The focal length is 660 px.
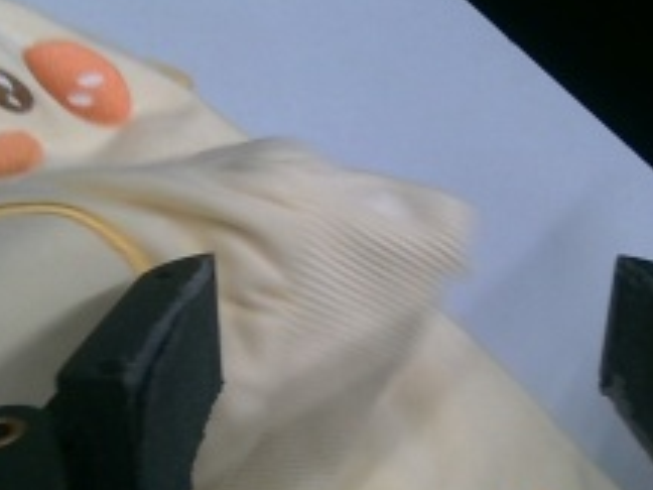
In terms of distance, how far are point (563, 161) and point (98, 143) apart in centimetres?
24.4

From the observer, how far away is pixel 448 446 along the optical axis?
0.194 m

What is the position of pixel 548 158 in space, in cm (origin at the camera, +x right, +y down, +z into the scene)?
(11.7, -4.5, 34.2)

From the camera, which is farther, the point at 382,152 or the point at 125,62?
the point at 382,152

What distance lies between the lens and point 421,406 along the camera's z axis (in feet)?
0.645

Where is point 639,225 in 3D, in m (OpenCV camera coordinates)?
(0.165, -0.010, 0.337)

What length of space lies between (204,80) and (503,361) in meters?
0.160

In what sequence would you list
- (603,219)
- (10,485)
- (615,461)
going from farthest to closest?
(603,219) > (615,461) > (10,485)

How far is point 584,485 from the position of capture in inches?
8.21

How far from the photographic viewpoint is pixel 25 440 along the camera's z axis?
0.067 m

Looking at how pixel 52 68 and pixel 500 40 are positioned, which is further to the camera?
pixel 500 40

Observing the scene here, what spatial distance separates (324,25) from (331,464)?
0.765 feet

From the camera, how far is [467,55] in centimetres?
37.7

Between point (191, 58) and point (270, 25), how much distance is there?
5.6 centimetres

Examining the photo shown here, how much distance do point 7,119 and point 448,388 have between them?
153mm

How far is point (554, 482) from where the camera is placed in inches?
8.05

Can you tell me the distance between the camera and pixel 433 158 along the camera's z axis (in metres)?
0.299

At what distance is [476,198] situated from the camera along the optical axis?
293 millimetres

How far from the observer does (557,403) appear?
0.233 m

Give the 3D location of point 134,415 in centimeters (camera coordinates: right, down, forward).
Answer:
(-2.1, 1.8, 7.1)

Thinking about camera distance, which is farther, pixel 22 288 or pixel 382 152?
pixel 382 152

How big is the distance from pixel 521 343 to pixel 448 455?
7.0 cm

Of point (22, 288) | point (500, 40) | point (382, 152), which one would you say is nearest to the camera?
point (22, 288)
